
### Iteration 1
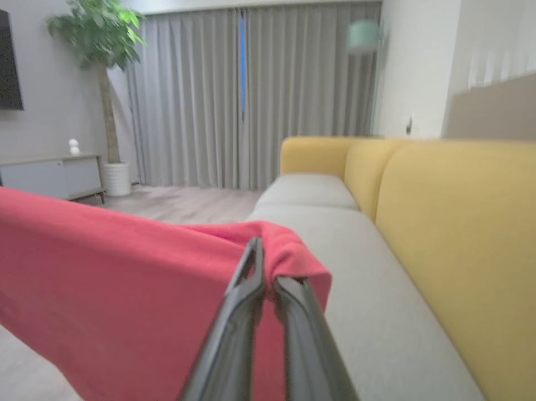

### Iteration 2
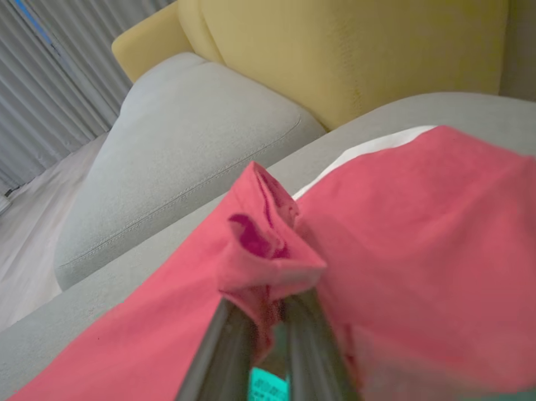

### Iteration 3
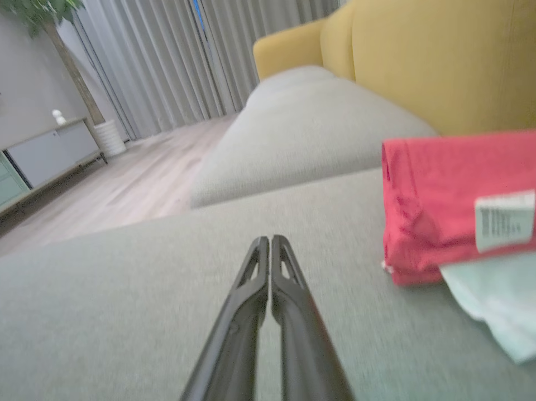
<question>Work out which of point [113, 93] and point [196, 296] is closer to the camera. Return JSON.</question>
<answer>{"estimate": "point [196, 296]"}</answer>
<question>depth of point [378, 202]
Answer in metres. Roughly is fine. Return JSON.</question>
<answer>{"estimate_m": 0.3}</answer>
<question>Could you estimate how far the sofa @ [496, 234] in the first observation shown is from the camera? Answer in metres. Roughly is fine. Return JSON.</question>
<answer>{"estimate_m": 0.4}</answer>
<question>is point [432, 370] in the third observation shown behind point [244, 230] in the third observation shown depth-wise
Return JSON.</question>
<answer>{"estimate": false}</answer>
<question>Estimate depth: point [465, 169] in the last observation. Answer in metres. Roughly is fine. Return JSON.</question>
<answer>{"estimate_m": 0.2}</answer>
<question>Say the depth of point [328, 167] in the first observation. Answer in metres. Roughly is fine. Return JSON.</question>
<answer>{"estimate_m": 2.4}</answer>
